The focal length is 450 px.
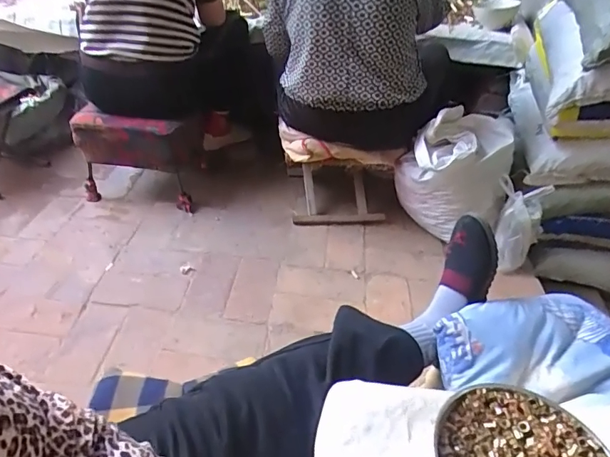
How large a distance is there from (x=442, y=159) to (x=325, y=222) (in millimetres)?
401

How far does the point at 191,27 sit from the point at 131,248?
0.641 metres

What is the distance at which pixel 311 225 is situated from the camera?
1.441 metres

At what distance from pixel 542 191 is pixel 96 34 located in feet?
4.173

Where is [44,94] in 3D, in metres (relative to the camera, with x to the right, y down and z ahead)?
(-0.880, -0.454, 1.472)

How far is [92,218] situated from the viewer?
133.1 centimetres

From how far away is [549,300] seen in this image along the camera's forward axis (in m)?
0.833

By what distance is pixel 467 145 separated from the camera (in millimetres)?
1243

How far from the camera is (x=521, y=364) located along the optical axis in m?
0.719

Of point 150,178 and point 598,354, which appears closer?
point 598,354

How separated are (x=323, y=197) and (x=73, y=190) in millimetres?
814

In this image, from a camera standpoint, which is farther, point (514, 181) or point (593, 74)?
point (514, 181)

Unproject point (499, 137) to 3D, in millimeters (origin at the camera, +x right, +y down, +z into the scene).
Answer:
(524, -245, 1273)

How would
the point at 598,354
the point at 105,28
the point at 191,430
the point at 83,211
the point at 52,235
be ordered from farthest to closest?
1. the point at 83,211
2. the point at 52,235
3. the point at 105,28
4. the point at 598,354
5. the point at 191,430

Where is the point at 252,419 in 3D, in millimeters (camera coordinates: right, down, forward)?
(-57, 205, 484)

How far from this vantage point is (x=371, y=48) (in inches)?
46.03

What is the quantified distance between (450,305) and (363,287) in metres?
0.479

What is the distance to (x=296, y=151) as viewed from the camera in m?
1.309

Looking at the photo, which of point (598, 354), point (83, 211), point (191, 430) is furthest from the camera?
point (83, 211)

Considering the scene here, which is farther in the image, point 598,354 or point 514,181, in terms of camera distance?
point 514,181

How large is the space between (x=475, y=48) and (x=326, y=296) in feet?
3.658

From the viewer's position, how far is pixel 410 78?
123.5 cm

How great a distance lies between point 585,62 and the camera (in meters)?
1.146
